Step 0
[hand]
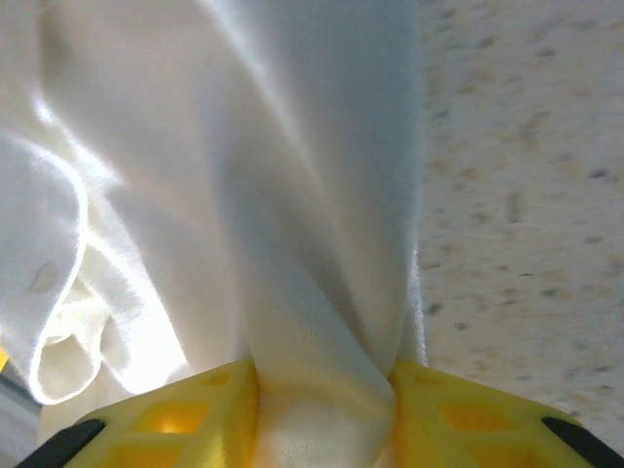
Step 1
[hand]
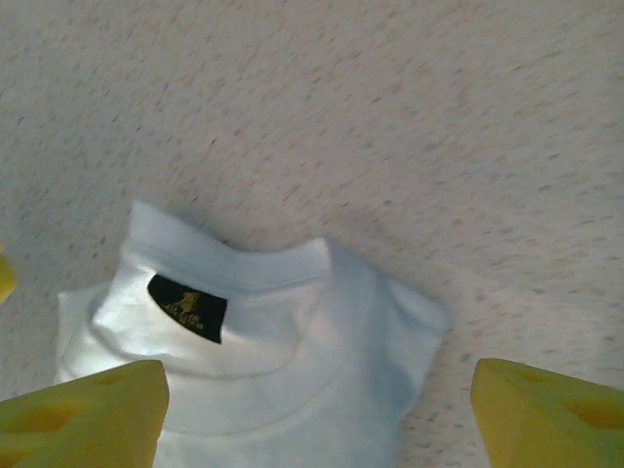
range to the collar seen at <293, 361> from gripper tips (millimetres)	106
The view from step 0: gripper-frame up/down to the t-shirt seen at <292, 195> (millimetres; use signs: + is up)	42
